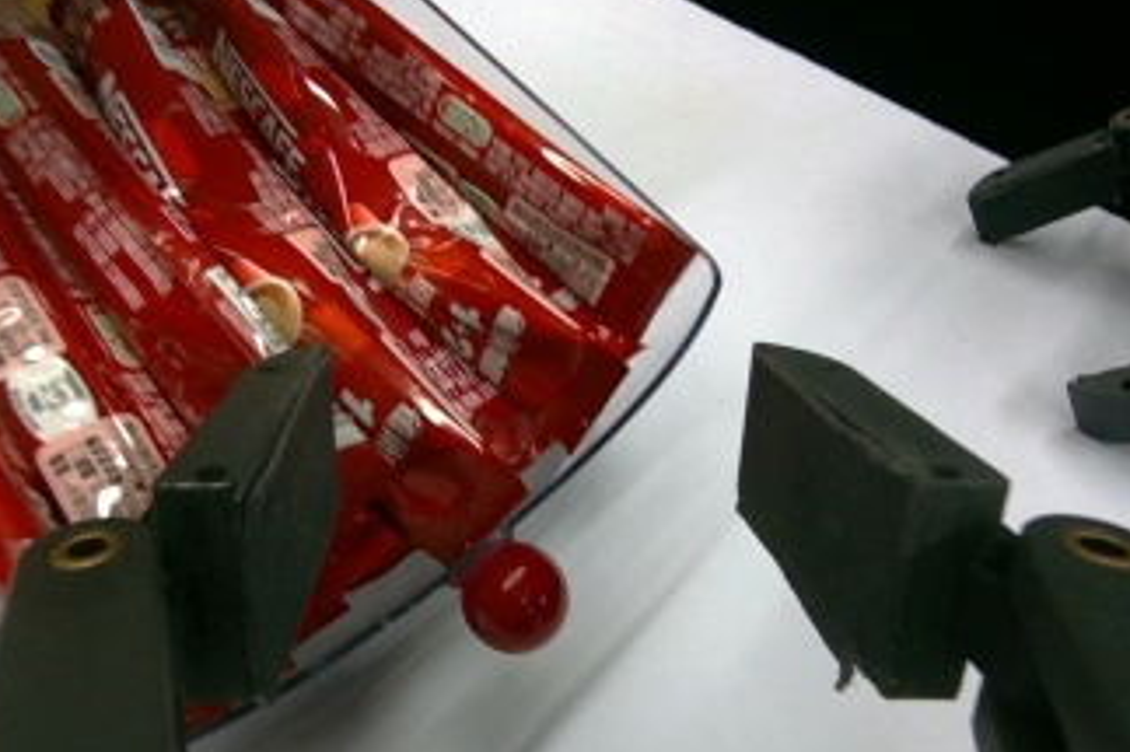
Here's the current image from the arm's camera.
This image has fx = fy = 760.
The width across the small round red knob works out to 0.018 metres.
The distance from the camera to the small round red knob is 0.119 metres.
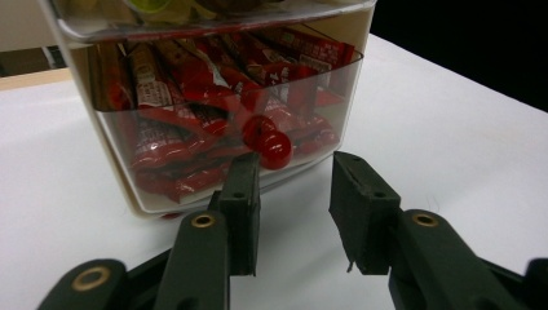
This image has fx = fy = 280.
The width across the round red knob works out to 0.012 metres.
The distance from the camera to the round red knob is 0.101 metres.
